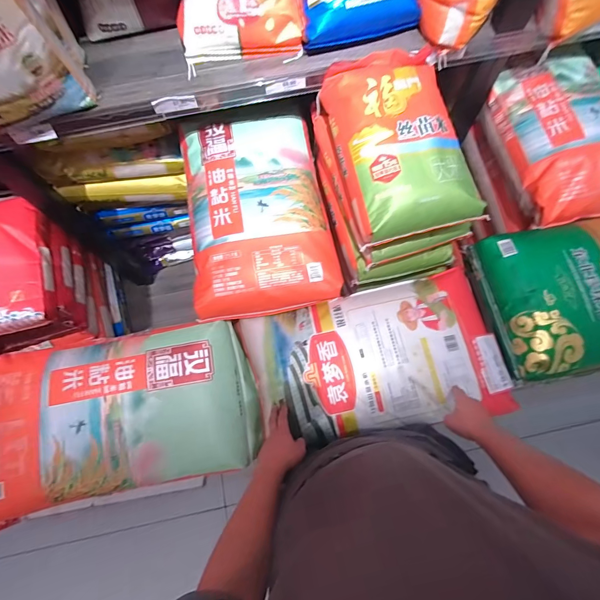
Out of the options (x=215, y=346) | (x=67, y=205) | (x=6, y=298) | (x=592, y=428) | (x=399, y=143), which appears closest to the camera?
(x=399, y=143)

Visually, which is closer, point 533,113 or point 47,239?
point 533,113

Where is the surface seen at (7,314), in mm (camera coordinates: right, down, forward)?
(-846, 42, 973)

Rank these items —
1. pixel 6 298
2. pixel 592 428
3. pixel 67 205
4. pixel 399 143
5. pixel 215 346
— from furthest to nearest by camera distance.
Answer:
pixel 592 428
pixel 67 205
pixel 6 298
pixel 215 346
pixel 399 143

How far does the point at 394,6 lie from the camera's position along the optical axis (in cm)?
74.6

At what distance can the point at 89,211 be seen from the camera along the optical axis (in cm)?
119.9

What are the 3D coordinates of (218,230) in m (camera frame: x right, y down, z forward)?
(-0.205, -0.175, 0.843)

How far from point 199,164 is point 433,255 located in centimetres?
67.1

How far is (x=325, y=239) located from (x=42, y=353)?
802 mm

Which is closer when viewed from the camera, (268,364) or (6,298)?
(268,364)

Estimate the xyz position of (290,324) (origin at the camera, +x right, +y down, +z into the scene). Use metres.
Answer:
(-0.023, 0.060, 0.832)

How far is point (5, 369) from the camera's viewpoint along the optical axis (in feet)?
2.64

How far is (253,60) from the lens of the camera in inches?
31.80

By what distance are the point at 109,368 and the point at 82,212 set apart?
26.39 inches

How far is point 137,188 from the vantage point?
1.12 metres

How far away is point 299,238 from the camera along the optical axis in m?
0.84

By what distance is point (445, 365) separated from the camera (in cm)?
78.6

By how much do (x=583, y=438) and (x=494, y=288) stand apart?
1.79 metres

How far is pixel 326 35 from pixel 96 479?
1.12 meters

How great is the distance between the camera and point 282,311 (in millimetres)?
856

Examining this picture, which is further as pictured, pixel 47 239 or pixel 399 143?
pixel 47 239

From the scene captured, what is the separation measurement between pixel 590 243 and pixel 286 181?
77.6 cm

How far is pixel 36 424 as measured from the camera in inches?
30.21
